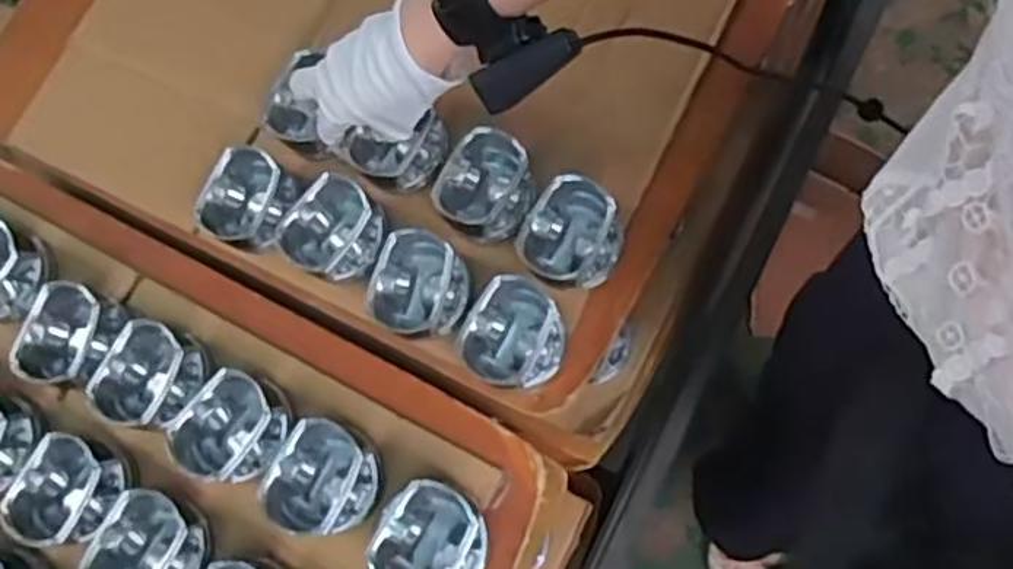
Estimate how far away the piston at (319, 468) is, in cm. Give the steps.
Endpoints: (261, 482), (379, 482)
Physical span ≈ 8.1 cm
Apparent span = 379 - 261 = 118 px
Focal length ≈ 860 px
Distance from the camera = focal length × physical span / apparent span = 860 × 8.1 / 118 = 59.0 cm
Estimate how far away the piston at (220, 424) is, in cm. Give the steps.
Endpoints: (272, 385), (189, 474)
Physical span ≈ 8.7 cm
Apparent span = √((272 - 189)² + (474 - 385)²) = 122 px
Distance from the camera = focal length × physical span / apparent span = 860 × 8.7 / 122 = 61.3 cm
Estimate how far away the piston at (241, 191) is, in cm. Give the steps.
Endpoints: (268, 154), (219, 240)
Physical span ≈ 7.9 cm
Apparent span = √((268 - 219)² + (240 - 154)²) = 99 px
Distance from the camera = focal length × physical span / apparent span = 860 × 7.9 / 99 = 68.6 cm
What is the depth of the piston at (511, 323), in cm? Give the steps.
Endpoints: (511, 273), (511, 387)
Physical span ≈ 8.1 cm
Apparent span = 387 - 273 = 114 px
Distance from the camera = focal length × physical span / apparent span = 860 × 8.1 / 114 = 61.1 cm
